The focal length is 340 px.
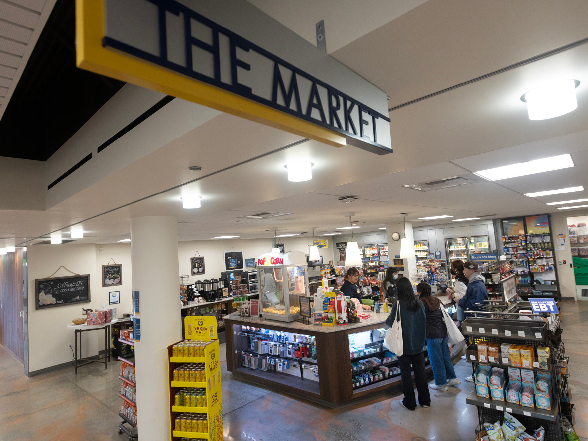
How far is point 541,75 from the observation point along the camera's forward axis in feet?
4.09

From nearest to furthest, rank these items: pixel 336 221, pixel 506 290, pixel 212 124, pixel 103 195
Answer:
1. pixel 212 124
2. pixel 103 195
3. pixel 506 290
4. pixel 336 221

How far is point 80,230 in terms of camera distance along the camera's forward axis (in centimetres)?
519

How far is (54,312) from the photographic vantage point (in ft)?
25.9

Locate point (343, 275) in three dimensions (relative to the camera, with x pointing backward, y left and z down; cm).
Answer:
(-1094, -159, 177)

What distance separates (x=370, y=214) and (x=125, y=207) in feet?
15.7

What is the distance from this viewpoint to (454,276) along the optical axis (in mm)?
7161

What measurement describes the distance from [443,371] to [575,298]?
8.31m

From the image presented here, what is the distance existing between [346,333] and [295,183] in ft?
8.96

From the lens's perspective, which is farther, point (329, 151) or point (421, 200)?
point (421, 200)

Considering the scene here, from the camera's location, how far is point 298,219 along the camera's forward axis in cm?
706

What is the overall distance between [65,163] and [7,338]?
10.6m

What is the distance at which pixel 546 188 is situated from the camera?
4746 millimetres

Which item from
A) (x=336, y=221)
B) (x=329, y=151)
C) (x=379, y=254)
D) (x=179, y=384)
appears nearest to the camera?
(x=329, y=151)

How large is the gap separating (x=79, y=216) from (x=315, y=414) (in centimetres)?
375

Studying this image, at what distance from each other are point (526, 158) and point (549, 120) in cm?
135

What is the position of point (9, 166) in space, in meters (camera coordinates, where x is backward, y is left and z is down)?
(-2.93, 2.44, -0.46)

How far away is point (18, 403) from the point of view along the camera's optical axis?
5.90 meters

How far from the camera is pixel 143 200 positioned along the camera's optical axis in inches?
120

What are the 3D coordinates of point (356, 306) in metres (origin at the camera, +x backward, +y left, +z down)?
(-5.36, -0.99, 1.36)

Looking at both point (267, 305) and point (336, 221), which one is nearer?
point (267, 305)

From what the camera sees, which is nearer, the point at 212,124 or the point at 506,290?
the point at 212,124

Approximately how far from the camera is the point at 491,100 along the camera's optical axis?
1.45 metres
